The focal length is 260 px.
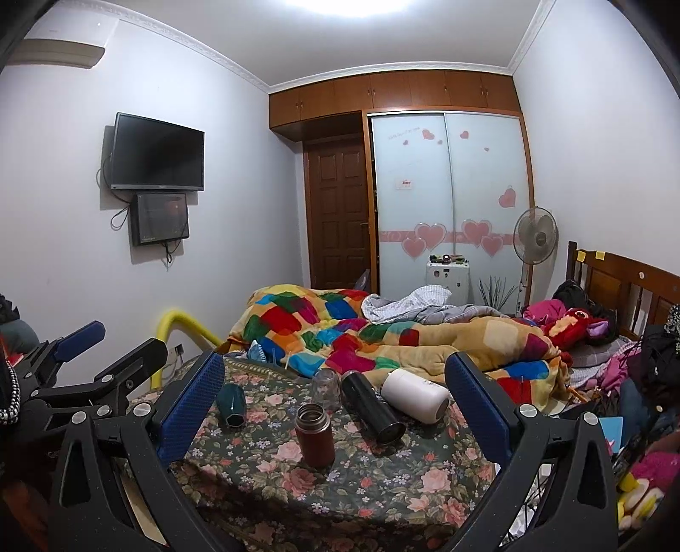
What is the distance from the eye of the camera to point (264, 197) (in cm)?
249.3

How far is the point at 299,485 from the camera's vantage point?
34.8 centimetres

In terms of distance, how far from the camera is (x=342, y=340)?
1.007 metres

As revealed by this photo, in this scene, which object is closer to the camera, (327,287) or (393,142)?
(393,142)

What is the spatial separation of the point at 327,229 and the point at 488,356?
2676mm

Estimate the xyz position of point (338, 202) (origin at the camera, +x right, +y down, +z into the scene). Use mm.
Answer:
(78, -945, 3069)

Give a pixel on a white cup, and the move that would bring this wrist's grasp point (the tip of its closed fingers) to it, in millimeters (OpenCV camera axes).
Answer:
[414,395], offset (163, 190, 339)

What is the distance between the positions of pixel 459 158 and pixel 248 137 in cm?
194.8

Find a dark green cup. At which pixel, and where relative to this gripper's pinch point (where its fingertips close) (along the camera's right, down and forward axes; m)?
(230,404), offset (-0.220, 0.233, 0.368)

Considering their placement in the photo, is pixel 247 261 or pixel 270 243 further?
pixel 270 243

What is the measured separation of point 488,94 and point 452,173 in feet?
3.157

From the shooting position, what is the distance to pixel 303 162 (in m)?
3.088

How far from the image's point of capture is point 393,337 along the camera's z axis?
101.8 centimetres

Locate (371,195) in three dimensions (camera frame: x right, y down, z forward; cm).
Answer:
(36.3, -77.7, 230.4)

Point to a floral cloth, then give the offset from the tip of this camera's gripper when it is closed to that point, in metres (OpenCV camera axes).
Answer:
(263, 475), offset (-0.125, 0.317, 0.239)

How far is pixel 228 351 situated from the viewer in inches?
43.89

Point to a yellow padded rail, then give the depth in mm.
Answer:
(164, 326), 1331 mm

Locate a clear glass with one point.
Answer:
(324, 389)

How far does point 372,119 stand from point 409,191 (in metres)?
0.805

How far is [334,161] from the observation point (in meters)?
2.973

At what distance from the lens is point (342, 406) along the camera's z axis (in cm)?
55.5

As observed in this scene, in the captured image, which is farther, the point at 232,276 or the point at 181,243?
the point at 232,276

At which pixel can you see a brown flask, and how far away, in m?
(314, 435), 0.359 m
